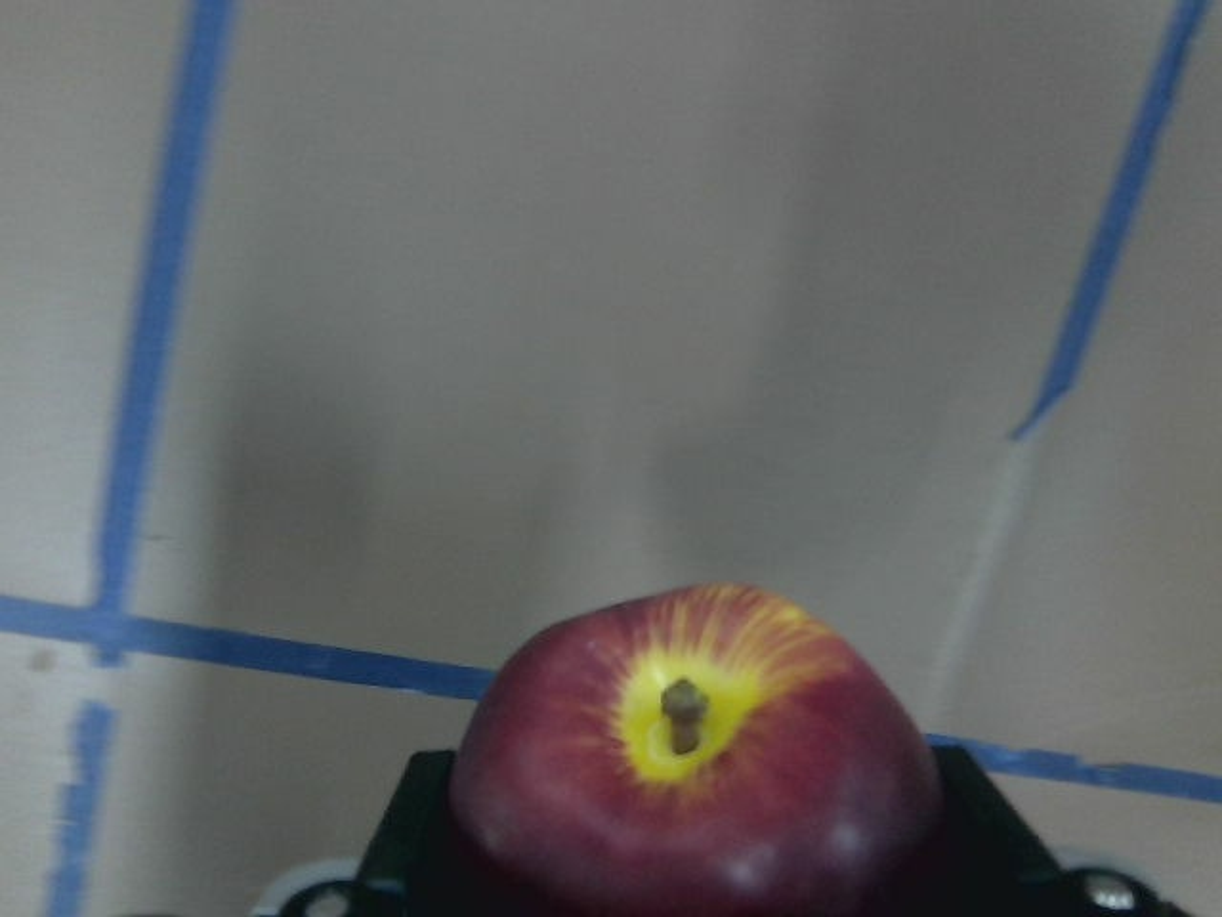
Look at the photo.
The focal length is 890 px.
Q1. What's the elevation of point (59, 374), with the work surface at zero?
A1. Measured up from the work surface, point (59, 374) is at 0.000 metres.

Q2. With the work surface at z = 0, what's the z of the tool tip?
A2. The fingertips are 0.097 metres off the work surface.

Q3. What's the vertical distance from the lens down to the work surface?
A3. The camera is 0.238 metres above the work surface.

